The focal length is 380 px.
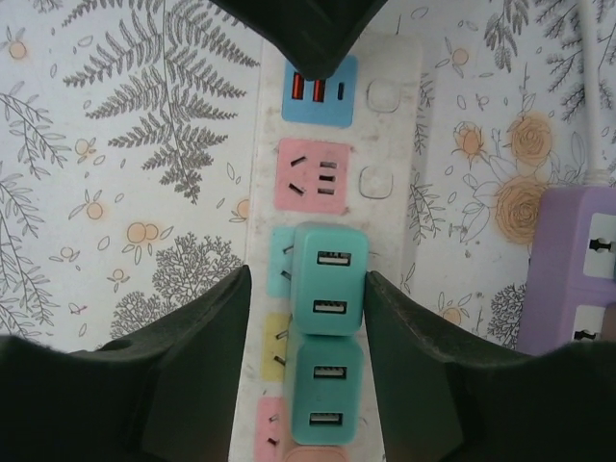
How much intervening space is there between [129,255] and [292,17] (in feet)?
0.48

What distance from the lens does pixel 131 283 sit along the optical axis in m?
0.20

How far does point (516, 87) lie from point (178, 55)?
0.632 ft

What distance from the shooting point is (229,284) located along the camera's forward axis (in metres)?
0.12

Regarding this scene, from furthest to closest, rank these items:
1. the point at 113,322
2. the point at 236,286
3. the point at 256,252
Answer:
the point at 113,322, the point at 256,252, the point at 236,286

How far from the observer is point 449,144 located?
218 millimetres

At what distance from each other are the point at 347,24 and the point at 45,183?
17.2 cm

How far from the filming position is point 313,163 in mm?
180

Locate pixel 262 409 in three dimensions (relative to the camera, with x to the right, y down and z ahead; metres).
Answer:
(-0.023, 0.088, 0.184)

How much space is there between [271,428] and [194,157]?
14.5 centimetres

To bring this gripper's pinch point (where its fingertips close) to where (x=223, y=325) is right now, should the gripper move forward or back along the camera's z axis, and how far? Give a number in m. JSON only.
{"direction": "back", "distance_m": 0.047}

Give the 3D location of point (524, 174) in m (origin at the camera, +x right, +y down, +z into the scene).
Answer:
(0.128, -0.033, 0.224)

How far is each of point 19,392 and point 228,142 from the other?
18.1cm

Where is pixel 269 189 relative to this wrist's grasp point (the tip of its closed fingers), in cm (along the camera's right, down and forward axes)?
(-1.8, -3.8, 3.0)

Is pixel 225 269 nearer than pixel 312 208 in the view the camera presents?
No

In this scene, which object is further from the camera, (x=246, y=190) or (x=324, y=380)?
(x=246, y=190)

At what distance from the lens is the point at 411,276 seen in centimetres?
22.0

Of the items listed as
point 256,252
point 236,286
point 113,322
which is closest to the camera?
point 236,286

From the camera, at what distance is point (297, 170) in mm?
180

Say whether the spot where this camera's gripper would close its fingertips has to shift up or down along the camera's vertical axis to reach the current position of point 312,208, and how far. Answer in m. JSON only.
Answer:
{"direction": "up", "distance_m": 0.029}

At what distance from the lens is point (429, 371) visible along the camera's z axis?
0.07 m

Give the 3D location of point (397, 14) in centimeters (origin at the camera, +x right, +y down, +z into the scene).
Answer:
(4.9, -12.1, 21.1)

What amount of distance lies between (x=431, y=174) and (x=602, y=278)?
4.11 inches

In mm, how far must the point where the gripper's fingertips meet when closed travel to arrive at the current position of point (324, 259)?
16

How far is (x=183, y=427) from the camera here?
73 millimetres

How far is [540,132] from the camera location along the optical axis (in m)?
0.22
